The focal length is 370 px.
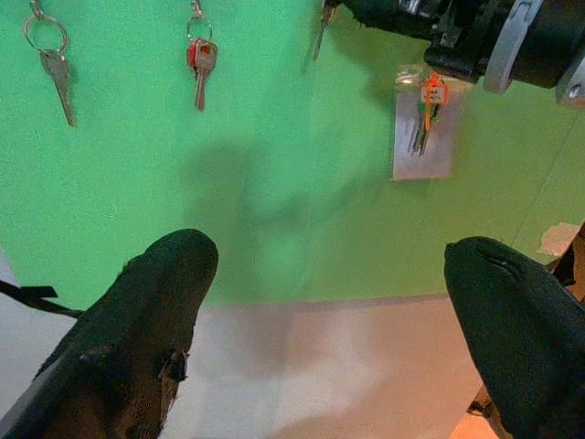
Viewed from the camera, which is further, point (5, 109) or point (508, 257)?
point (5, 109)

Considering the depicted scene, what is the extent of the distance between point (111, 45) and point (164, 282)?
9.17 inches

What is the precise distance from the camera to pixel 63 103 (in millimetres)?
259

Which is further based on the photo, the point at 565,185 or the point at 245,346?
the point at 245,346

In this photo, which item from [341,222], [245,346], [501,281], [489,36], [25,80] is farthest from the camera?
[245,346]

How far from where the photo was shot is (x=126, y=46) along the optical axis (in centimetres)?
24.6

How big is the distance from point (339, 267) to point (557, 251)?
0.872 ft

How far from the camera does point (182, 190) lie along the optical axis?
1.044 ft

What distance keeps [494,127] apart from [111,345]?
354mm

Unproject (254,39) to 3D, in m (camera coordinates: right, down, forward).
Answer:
(-0.028, -0.126, 0.258)

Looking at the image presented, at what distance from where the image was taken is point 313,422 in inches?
24.20

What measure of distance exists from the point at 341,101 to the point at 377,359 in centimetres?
38.3

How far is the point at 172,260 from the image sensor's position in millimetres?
81

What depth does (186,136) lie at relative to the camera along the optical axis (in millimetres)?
290

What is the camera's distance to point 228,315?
423 mm

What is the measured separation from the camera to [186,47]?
0.25m

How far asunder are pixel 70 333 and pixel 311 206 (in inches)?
11.52

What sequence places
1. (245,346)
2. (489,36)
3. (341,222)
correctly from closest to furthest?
(489,36) < (341,222) < (245,346)

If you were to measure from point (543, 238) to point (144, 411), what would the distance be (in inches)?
18.55

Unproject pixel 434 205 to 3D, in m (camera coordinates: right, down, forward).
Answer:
(0.140, -0.015, 0.368)

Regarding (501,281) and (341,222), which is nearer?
(501,281)

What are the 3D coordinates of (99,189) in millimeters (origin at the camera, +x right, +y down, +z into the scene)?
(-161, -25, 305)

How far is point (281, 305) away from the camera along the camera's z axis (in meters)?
0.43
